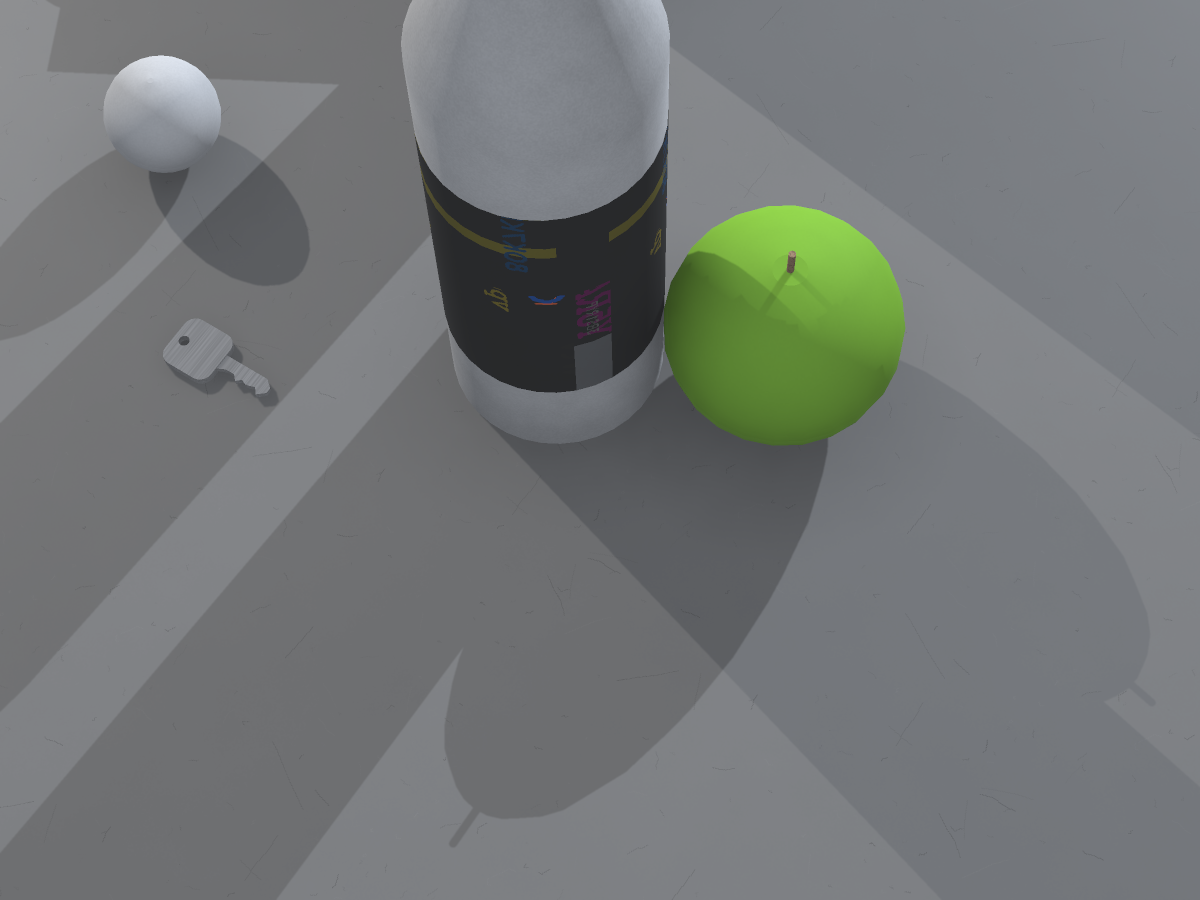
Prompt: Is the key seen at column 209, row 357 at less than 200 centimeters from the camera?
Response: yes

Prompt: Is the ball seen at column 162, row 114 at less than 120 centimeters from the camera?
Response: yes

Prompt: Is the surface at column 866, row 239 at less than 100 centimeters from the camera?
Response: yes

Prompt: Is the surface at column 795, row 85 at less than 37 centimeters from the camera?
Response: no

Prompt: Is the surface at column 711, row 377 at less than 30 centimeters from the camera?
Response: no

Prompt: Is the surface at column 773, row 541 at less than 200 centimeters from the camera?
Response: yes

Prompt: What is the Euclidean distance between the key seen at column 209, row 357 and the ball seen at column 162, row 114? I need it in centimeters.
Response: 8.9

